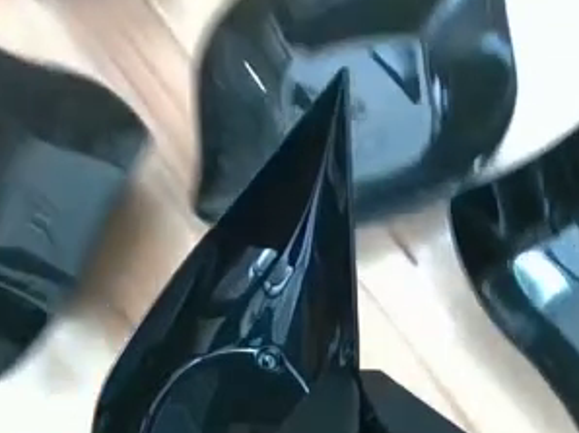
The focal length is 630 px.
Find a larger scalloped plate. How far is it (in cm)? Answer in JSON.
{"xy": [387, 8], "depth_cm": 18.3}
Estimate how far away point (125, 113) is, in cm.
17.3
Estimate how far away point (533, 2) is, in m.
0.190
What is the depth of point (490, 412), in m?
0.175
